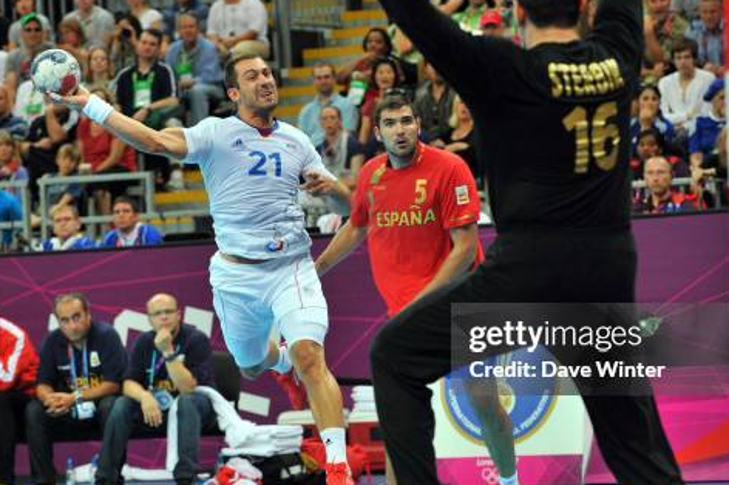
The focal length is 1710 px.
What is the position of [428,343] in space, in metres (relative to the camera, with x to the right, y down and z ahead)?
(0.25, 0.40, 6.77)

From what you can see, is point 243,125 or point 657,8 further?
point 657,8

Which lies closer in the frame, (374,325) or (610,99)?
(610,99)

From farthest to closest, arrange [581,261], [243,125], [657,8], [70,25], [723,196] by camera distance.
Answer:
1. [70,25]
2. [657,8]
3. [723,196]
4. [243,125]
5. [581,261]

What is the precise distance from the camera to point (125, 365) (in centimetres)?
1538

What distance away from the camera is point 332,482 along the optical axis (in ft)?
33.2

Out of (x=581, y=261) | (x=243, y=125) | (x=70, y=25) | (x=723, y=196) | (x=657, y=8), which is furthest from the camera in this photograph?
(x=70, y=25)

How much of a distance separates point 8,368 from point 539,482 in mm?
5045

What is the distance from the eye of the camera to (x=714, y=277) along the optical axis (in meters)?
14.2

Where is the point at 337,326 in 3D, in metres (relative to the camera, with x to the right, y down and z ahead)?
(-0.25, 0.77, 15.68)

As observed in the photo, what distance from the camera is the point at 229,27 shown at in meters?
21.1

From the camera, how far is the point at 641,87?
17156 millimetres

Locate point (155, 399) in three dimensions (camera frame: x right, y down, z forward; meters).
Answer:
(-1.83, 1.37, 14.97)

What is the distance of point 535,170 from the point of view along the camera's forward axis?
6687mm

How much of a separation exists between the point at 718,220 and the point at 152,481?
19.6ft

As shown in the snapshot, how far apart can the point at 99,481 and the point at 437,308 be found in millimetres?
8587

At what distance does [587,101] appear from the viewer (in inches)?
264

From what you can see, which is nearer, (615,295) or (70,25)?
(615,295)

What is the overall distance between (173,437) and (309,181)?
4.36 m

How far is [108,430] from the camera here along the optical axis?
14.8 meters

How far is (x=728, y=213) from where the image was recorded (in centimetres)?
1421

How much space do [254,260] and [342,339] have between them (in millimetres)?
4486

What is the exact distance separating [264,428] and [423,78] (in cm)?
555
